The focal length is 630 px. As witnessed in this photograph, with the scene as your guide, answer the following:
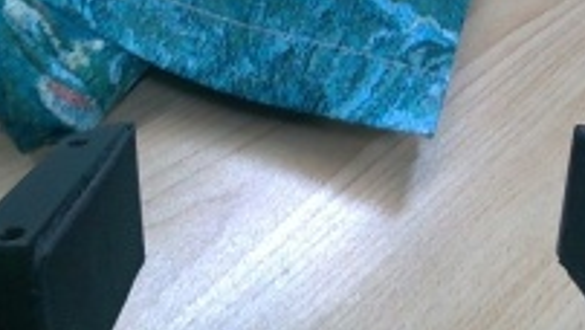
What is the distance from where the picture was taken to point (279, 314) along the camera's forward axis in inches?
5.27

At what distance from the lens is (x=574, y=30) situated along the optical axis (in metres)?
0.201

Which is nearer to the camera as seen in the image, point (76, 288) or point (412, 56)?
point (76, 288)

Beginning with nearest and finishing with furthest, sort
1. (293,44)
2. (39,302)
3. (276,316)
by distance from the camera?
(39,302) → (276,316) → (293,44)

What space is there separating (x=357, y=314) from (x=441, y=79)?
6.0 centimetres

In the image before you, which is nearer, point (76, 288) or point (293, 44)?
point (76, 288)

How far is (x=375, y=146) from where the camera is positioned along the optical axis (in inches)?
6.39

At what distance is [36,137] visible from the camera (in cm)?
14.4

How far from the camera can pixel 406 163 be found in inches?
6.31

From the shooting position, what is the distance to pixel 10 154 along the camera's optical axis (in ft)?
0.484

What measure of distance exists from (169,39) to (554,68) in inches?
4.56

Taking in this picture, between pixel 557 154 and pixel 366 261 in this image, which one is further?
pixel 557 154

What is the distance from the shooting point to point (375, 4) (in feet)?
0.519

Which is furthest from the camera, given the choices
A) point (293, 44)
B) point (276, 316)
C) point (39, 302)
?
point (293, 44)

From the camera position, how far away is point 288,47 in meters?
0.154

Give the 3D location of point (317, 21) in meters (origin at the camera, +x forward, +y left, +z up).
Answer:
(0.155, -0.006, 0.036)

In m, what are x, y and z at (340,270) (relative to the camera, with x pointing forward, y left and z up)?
(0.141, -0.011, -0.023)

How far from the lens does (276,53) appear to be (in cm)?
15.4

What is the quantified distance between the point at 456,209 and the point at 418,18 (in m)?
0.049

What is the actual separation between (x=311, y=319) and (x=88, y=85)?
7.5cm

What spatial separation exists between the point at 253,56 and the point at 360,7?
3.0 cm

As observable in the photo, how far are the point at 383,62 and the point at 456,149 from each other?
32mm

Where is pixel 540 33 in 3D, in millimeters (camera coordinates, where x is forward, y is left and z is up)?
(198, -79, 42)
